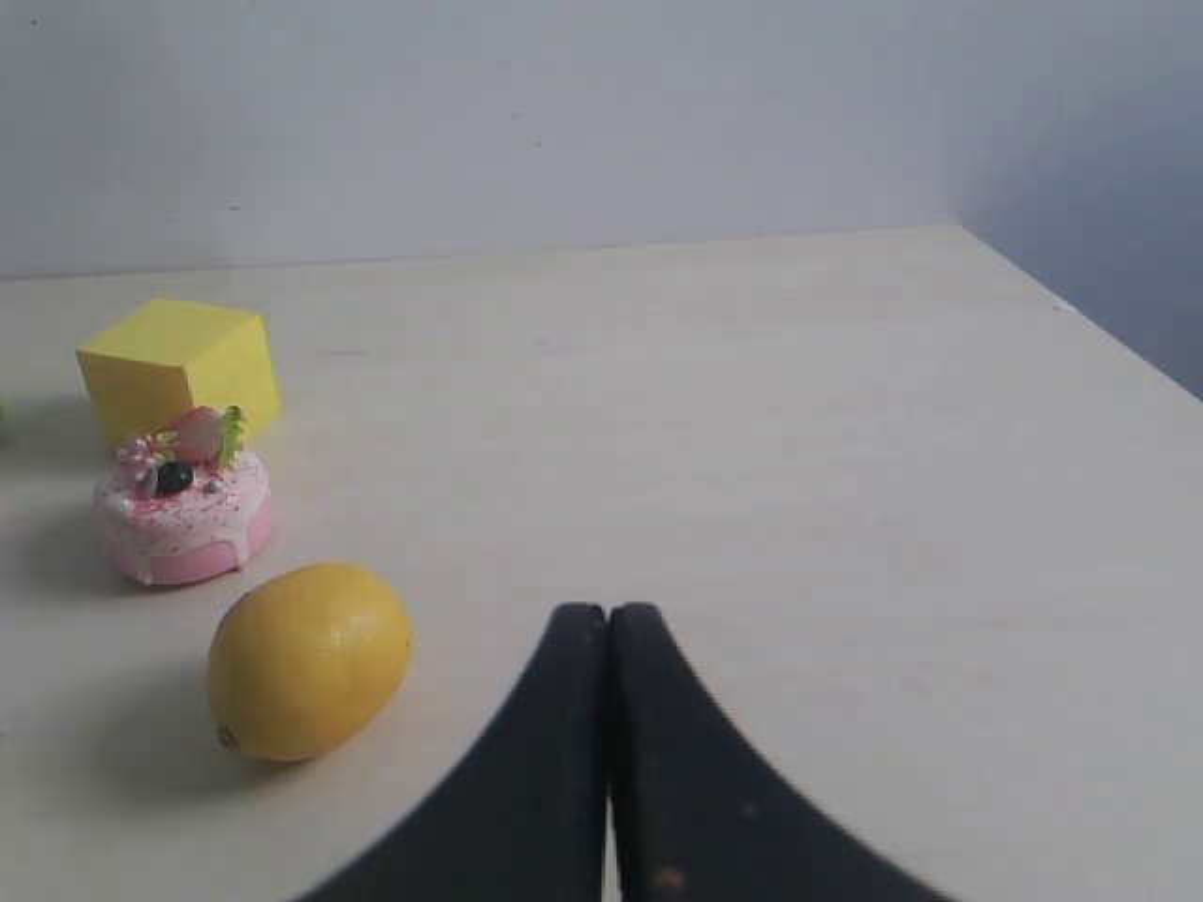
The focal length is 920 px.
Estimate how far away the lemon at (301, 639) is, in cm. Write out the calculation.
Real size ≈ 5.7 cm
Edges: (280, 576), (337, 746)
Size in pixels = sqrt((337 - 280)^2 + (746 - 576)^2) = 179 px
Distance from the camera = focal length * real size / size in pixels = 920 * 5.7 / 179 = 29.3 cm
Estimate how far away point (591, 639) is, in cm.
10.4
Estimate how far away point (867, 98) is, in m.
0.661
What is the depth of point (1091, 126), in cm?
69.1
